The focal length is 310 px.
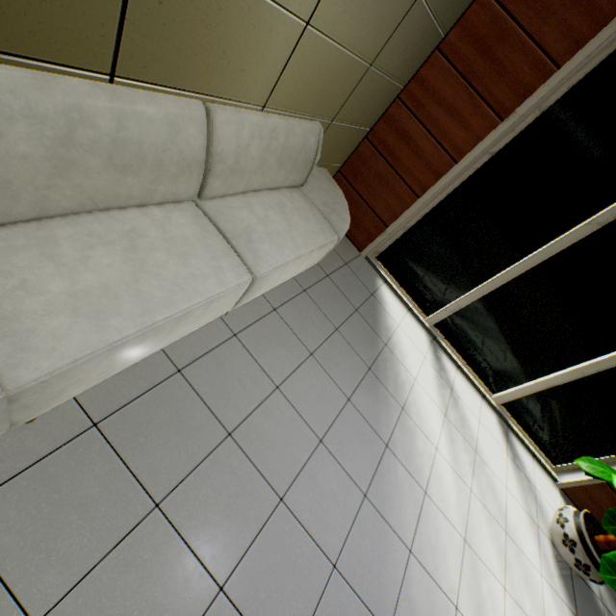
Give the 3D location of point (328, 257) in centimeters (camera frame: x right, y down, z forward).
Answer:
(25, -60, 368)

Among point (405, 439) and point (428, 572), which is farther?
point (405, 439)

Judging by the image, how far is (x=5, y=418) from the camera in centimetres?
107

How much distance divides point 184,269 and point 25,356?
2.34ft

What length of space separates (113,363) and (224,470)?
0.89 m

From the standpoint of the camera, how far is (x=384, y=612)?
1873mm

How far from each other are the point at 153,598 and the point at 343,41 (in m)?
3.22

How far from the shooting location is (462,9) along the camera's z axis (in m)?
2.75

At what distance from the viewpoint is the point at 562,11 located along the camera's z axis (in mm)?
2523

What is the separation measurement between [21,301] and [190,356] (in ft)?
3.33

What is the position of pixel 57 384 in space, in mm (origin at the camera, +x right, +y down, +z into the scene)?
(-918, 280, 1128)

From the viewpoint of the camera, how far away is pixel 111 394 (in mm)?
1637

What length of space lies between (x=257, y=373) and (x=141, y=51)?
6.04 feet

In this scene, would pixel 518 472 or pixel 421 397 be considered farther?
pixel 518 472

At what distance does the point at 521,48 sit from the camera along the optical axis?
107 inches

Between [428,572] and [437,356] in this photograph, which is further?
[437,356]

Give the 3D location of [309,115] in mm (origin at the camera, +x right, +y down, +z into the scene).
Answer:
(12, -1550, 2475)

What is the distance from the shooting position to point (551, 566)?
3.07 metres

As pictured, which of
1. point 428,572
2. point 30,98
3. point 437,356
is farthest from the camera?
point 437,356

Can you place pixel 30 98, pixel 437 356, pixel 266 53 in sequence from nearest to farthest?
pixel 30 98
pixel 266 53
pixel 437 356

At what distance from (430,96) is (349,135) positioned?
888mm

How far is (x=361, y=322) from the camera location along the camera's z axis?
11.0ft

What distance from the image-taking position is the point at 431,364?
3.78 metres
